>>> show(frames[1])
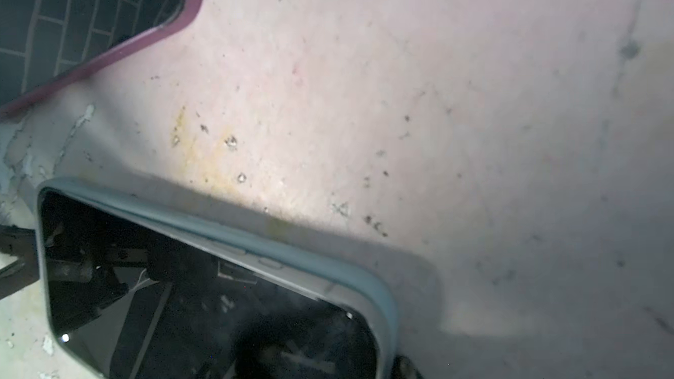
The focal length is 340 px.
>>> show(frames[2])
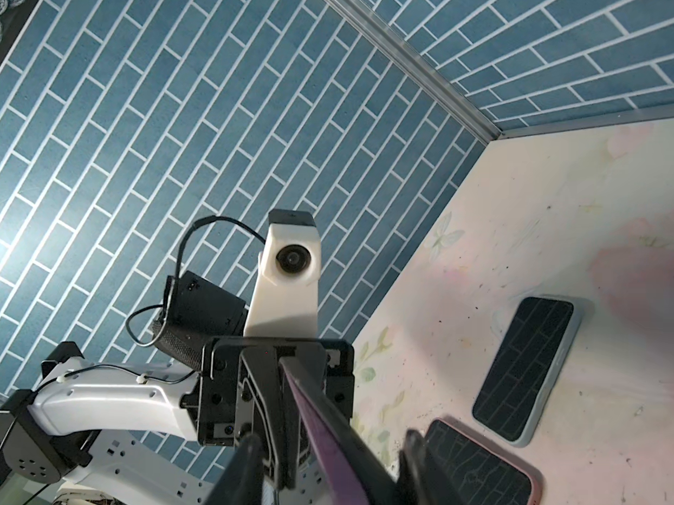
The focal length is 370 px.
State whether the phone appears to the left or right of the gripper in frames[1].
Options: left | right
left

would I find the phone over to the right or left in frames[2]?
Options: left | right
right

